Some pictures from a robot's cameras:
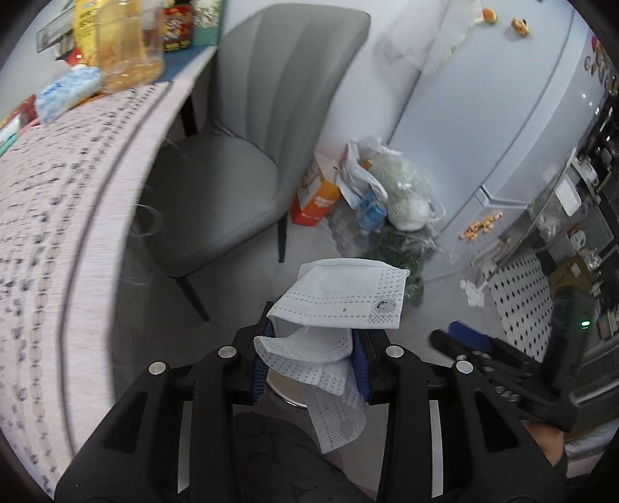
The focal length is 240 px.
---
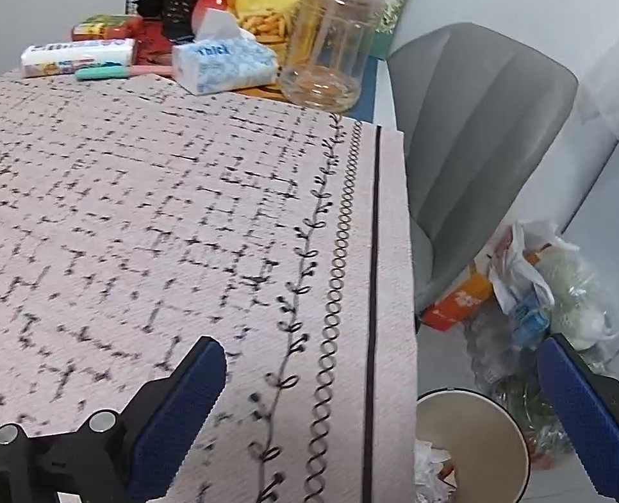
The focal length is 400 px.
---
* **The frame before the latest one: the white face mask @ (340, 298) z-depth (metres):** 0.092
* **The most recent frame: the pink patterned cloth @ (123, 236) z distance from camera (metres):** 0.295
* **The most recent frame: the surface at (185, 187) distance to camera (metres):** 0.355
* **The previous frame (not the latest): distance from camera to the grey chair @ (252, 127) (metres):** 0.641
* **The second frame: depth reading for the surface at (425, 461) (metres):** 0.713
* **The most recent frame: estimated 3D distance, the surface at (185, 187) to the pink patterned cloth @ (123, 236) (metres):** 0.084
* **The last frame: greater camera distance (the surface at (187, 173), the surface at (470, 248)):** surface at (470, 248)
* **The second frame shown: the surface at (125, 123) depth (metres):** 0.417
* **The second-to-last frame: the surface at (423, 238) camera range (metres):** 0.732
